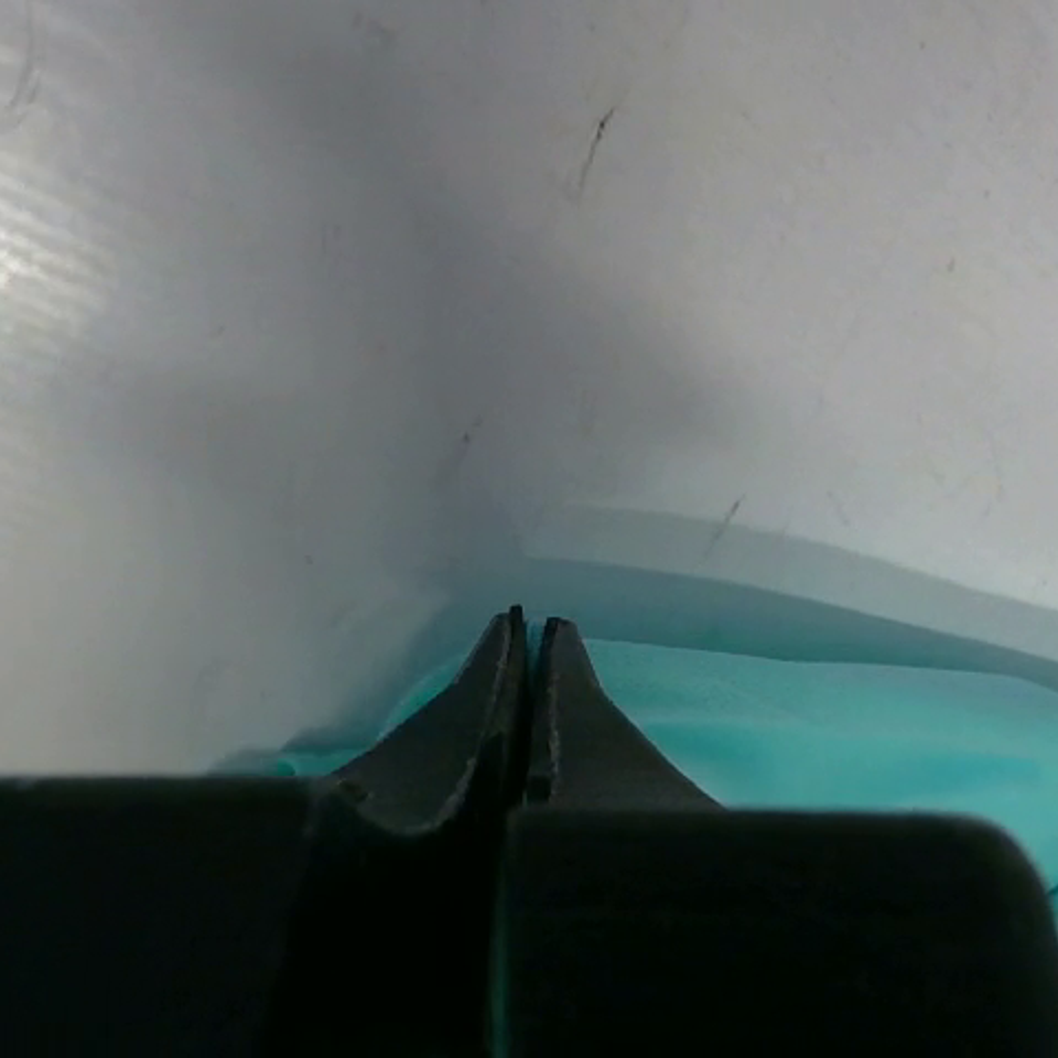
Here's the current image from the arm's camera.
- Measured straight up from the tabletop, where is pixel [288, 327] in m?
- 0.000 metres
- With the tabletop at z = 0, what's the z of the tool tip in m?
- 0.028 metres
